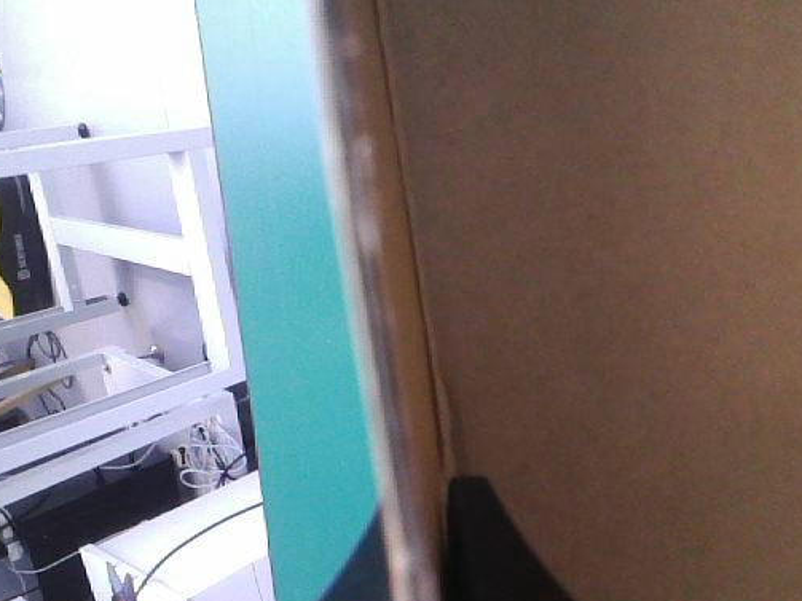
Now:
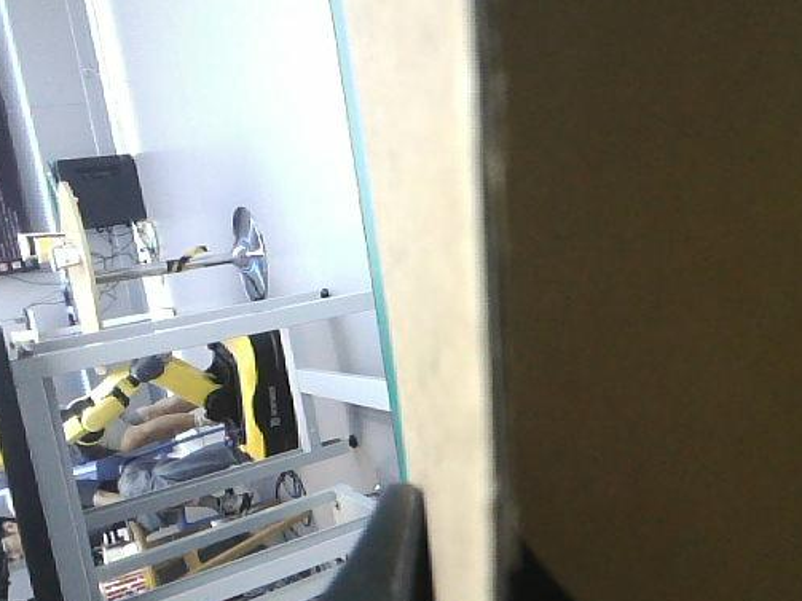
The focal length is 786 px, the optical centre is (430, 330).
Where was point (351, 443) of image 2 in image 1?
[121, 302]
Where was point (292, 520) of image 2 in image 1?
[52, 383]
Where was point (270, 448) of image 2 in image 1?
[19, 304]
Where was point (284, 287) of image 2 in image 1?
[26, 117]
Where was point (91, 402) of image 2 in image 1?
out of view
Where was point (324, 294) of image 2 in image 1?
[83, 132]
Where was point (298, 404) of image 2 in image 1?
[55, 256]
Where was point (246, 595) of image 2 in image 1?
[7, 471]
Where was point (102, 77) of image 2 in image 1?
out of view
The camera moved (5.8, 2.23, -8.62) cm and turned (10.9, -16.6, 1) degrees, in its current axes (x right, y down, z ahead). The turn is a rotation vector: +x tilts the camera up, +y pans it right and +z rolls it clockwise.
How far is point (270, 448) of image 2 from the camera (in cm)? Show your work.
Same point in image 1: (19, 304)
Lens distortion: small
Corrected for the turn = (19, 304) rotated by (-10.9, 16.6, -1) degrees = (275, 455)
Disparity in y = 455 - 448 = 7 px, too small to triangulate
Depth ≈ 336.8 cm
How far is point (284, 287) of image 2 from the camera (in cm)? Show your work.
Same point in image 1: (26, 117)
Lens distortion: small
Corrected for the turn = (26, 117) rotated by (-10.9, 16.6, -1) degrees = (289, 289)
Disparity in x = 289 - 284 = 5 px, too small to triangulate
Depth ≈ 332.2 cm
